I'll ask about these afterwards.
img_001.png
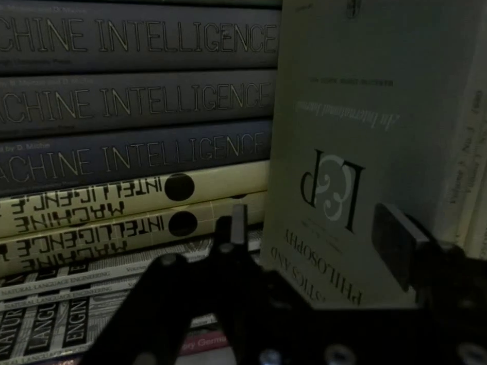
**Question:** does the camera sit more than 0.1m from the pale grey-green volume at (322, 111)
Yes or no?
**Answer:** yes

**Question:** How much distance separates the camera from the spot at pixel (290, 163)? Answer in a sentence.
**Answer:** Seen from the camera, the spot at pixel (290, 163) lies at a depth of 0.259m.

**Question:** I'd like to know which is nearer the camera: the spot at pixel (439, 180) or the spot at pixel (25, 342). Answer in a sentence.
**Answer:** Between the spot at pixel (439, 180) and the spot at pixel (25, 342), the one that comes first in depth is the spot at pixel (439, 180).

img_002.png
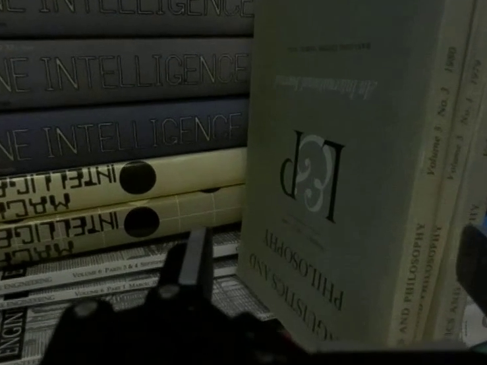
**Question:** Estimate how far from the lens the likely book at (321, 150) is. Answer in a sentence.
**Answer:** From where the picture was taken, the likely book at (321, 150) is about 0.222m away.

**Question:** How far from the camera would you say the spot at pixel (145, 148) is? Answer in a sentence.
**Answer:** The z-distance from the camera to the spot at pixel (145, 148) is 0.293m.

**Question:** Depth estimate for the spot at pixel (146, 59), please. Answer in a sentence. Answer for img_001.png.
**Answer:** Seen from the camera, the spot at pixel (146, 59) lies at a depth of 0.242m.

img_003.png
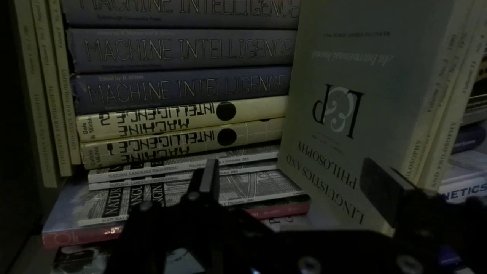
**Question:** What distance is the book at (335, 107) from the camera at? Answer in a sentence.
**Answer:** The book at (335, 107) sits 0.233m from the camera.

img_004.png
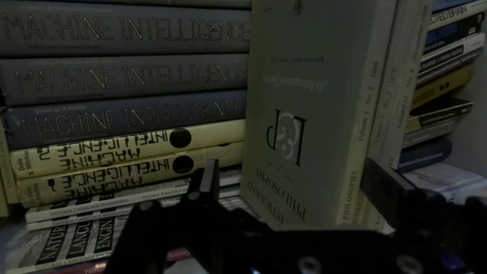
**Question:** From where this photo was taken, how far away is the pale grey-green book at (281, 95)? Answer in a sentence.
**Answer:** The distance from the camera to the pale grey-green book at (281, 95) comes out to 0.225m.

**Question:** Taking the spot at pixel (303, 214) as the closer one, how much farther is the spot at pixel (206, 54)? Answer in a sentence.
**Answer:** The difference in camera distance, the spot at pixel (206, 54) minus the spot at pixel (303, 214), is 0.066m.

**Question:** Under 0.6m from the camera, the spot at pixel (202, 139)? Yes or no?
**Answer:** yes

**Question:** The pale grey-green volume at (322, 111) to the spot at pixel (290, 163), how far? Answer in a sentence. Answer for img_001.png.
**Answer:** distance from the pale grey-green volume at (322, 111) to the spot at pixel (290, 163) is roughly 0.055m

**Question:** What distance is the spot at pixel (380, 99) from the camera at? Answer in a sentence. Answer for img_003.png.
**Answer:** The photo places the spot at pixel (380, 99) at a depth of 0.186m.

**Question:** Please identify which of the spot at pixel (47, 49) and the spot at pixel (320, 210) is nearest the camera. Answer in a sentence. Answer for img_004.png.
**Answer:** In the depth comparison of the spot at pixel (47, 49) and the spot at pixel (320, 210), the closer one is the spot at pixel (320, 210).

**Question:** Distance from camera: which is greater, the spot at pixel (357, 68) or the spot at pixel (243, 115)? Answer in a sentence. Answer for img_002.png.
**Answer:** Between the spot at pixel (357, 68) and the spot at pixel (243, 115), the one lying at greater depth is the spot at pixel (243, 115).

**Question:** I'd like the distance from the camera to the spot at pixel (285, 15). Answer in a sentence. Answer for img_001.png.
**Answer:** The depth of the spot at pixel (285, 15) is 0.251m.

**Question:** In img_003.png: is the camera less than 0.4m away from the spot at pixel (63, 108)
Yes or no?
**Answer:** yes

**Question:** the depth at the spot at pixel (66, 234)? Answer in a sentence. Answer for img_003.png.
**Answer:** Along the camera's viewing axis, the spot at pixel (66, 234) is 0.227m out.

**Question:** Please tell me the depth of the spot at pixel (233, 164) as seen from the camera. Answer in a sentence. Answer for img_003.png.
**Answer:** The spot at pixel (233, 164) is at a depth of 0.319m.

